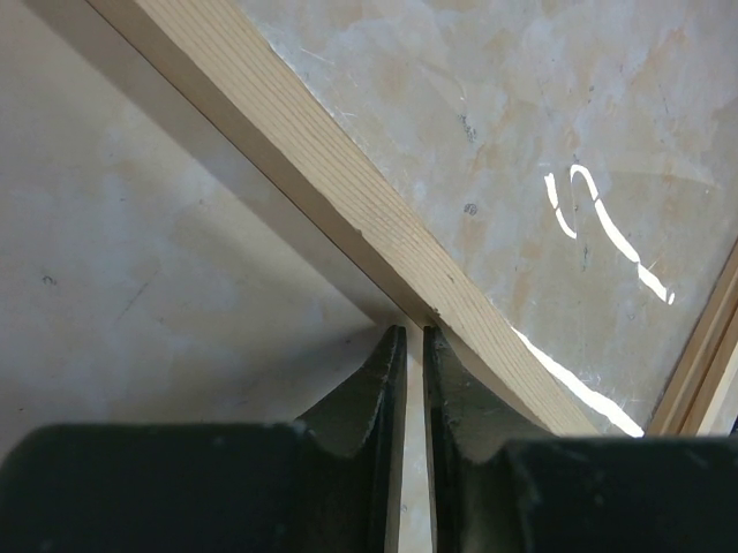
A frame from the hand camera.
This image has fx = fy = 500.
Query: the depth at the spot at (667, 93), in metres? Return JSON.
Result: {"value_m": 0.218}
Query: Looking at this photo, what's the depth of the spot at (135, 338), in metres? Return JSON.
Result: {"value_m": 0.116}
Query: Let me know the depth of the spot at (461, 396). (Unit: metres) Return JSON.
Result: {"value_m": 0.092}
